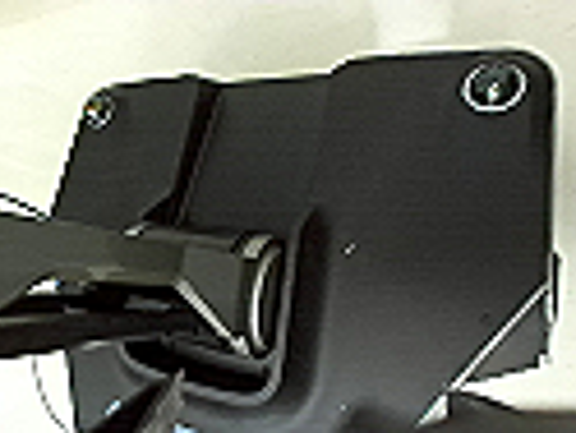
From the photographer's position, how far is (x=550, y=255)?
1.277ft

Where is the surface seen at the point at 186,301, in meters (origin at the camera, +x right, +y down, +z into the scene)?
(-0.088, 0.074, 0.353)

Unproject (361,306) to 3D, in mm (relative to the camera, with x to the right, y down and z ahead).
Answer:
(71, 88, 415)

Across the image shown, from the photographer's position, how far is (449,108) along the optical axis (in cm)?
44.5

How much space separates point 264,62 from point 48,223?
706 millimetres

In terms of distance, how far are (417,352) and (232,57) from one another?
709 mm

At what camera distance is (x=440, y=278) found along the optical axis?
40.8cm

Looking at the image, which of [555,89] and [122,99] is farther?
[122,99]

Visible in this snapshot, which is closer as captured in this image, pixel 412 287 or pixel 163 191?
pixel 412 287

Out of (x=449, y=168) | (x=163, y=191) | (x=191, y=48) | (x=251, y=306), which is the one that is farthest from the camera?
(x=191, y=48)

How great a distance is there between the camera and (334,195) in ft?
1.484

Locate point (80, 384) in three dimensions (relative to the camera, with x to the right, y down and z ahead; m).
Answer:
(-0.262, 0.214, 0.502)

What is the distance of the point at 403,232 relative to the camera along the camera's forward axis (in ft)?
1.401

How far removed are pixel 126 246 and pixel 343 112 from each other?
307mm

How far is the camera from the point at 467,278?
402mm

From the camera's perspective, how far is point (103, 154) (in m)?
0.605

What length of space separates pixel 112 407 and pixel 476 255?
439mm

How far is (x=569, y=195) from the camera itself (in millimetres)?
627

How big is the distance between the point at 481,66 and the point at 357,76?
12.5 cm

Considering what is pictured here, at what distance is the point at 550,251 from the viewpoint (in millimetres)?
390

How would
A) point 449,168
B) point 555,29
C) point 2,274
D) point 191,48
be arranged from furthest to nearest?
point 191,48, point 555,29, point 449,168, point 2,274

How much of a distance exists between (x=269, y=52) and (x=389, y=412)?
2.296 ft
